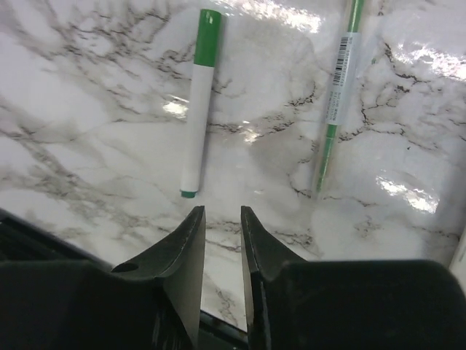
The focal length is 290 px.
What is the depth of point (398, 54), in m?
0.151
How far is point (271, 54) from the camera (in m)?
0.169
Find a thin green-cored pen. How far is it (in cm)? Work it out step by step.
Pixel: (345, 67)
Edge pixels: (329, 95), (349, 99)
Apparent size = sqrt((349 - 329)^2 + (99 - 95)^2) = 20 px
Actual size ≈ 1.1 cm
Distance = focal length * actual size / apparent size = 290 * 1.1 / 20 = 15.9 cm
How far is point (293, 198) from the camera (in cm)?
19.7
